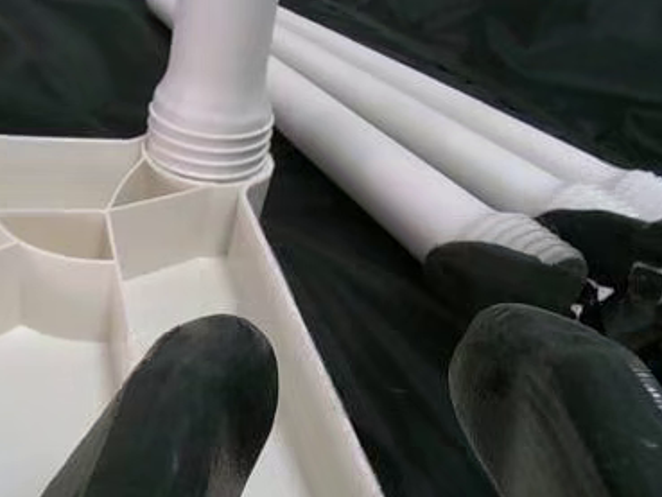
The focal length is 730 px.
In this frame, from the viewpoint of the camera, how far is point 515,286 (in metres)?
0.256

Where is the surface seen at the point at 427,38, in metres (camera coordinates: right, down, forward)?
(0.079, -0.172, 0.620)

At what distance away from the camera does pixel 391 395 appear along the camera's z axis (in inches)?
9.76

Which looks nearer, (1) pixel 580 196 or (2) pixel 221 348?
(2) pixel 221 348

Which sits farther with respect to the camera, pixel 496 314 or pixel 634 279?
pixel 634 279

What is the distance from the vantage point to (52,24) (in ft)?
1.513

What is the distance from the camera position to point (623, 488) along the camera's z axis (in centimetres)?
6.0

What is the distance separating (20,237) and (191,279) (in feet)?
0.202

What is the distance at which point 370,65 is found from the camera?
17.46 inches

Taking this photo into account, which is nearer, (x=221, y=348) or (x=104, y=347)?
(x=221, y=348)

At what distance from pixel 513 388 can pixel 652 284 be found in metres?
0.166

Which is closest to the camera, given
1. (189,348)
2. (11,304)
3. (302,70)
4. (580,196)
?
(189,348)

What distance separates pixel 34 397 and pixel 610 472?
18.0cm

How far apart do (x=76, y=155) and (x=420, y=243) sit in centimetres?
14.3

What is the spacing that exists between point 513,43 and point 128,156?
397 mm

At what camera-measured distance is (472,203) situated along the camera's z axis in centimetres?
31.4

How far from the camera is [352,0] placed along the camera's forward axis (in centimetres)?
67.7

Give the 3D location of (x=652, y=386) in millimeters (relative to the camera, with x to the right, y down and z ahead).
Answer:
(32, 14, 72)

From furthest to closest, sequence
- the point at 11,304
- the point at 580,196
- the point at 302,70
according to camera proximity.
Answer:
the point at 302,70 → the point at 580,196 → the point at 11,304

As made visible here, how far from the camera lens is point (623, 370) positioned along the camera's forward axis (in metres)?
0.073

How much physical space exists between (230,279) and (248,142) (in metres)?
0.050

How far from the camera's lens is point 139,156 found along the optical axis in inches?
11.27

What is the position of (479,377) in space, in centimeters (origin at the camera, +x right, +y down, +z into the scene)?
(1.9, 1.6, 9.1)
